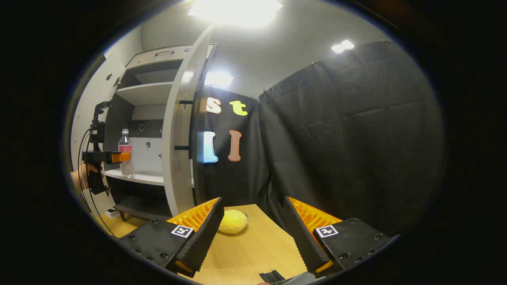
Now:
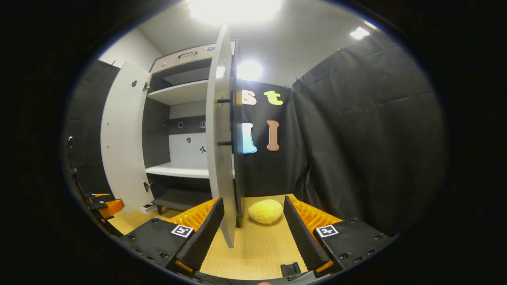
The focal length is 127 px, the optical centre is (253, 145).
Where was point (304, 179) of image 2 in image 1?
[266, 190]
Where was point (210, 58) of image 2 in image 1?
[182, 59]
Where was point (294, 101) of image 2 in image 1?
[259, 112]
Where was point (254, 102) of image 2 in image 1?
[219, 110]
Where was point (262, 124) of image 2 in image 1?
[225, 133]
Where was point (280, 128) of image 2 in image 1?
[242, 139]
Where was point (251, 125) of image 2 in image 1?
[213, 134]
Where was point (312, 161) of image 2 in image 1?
[274, 172]
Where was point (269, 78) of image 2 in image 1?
[237, 88]
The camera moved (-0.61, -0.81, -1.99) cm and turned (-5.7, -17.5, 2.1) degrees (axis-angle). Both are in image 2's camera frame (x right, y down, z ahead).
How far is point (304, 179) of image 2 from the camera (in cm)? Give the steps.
Match in image 1: (266, 190)
Lens distortion: too large to triangulate
Depth ≈ 115.1 cm
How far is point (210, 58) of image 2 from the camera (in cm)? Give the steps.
Match in image 1: (182, 59)
Lens distortion: too large to triangulate
Depth ≈ 49.6 cm
